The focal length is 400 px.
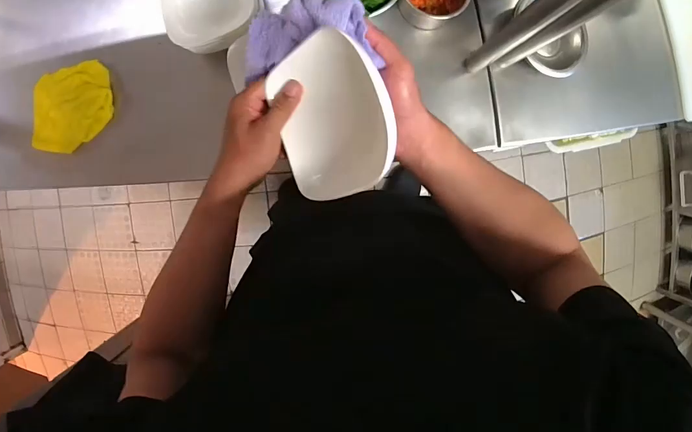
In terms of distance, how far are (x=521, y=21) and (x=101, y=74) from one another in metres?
0.71

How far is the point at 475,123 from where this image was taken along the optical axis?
0.65m

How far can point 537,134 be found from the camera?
0.66 metres

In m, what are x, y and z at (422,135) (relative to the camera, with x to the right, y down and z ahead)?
(0.079, -0.080, 0.400)

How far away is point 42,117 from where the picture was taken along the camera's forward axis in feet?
2.00

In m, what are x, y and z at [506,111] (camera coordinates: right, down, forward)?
(0.281, -0.169, 0.639)

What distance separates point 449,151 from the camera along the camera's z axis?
40.5cm

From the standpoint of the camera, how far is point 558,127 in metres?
0.67

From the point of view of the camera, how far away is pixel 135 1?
61.8cm

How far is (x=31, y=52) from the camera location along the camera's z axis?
59.0 centimetres

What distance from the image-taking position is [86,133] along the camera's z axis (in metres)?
0.63

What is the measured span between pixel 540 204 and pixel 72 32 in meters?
0.86

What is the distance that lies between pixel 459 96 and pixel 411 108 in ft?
1.02

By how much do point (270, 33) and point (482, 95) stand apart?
411 mm

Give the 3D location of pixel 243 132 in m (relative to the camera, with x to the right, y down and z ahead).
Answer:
(-0.106, -0.085, 0.399)

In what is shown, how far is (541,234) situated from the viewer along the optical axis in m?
0.38
